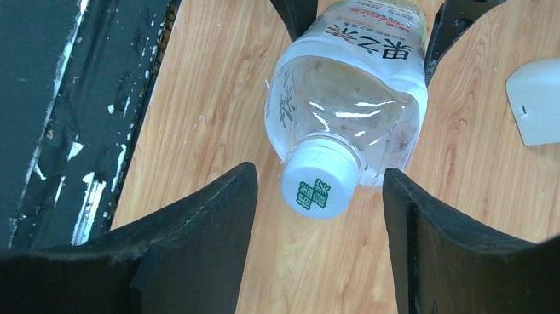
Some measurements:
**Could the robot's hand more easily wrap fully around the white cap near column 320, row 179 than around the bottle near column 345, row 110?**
yes

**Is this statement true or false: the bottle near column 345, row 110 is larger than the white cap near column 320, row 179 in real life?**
true

